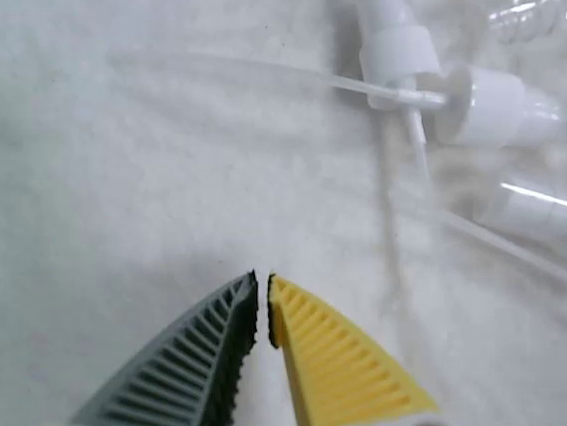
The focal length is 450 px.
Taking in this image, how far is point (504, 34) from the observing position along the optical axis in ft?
0.547

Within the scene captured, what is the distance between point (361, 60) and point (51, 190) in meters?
0.116

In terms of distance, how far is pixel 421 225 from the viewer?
0.544 ft

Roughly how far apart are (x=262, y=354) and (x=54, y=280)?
2.97 inches

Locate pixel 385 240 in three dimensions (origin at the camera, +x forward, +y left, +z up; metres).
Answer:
(0.164, -0.037, -0.010)

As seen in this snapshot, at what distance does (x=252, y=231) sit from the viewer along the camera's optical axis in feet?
0.521

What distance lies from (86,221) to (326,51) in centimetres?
10.4

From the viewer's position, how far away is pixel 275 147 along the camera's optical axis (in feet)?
0.533

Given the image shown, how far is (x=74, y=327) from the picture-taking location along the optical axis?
15.2 centimetres

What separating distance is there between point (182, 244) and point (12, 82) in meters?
0.083

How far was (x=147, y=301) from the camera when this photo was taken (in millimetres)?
155

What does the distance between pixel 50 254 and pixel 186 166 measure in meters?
0.054

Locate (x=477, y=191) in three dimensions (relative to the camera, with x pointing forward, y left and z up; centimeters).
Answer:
(16.6, -7.1, 0.8)

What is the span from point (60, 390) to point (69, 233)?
0.052 m

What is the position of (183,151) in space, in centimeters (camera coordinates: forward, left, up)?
(16.0, 3.5, 2.2)

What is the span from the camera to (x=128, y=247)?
0.510 ft

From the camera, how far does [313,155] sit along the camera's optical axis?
0.536 ft

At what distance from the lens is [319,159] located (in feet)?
0.536
